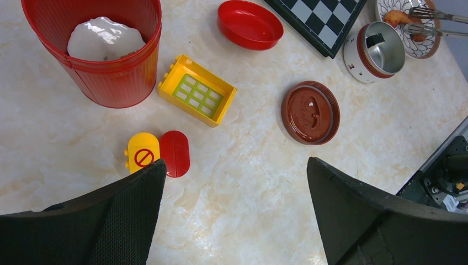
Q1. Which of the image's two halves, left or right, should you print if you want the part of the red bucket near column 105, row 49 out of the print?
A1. Right.

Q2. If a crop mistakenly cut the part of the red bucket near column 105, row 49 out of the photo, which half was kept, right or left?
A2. Right.

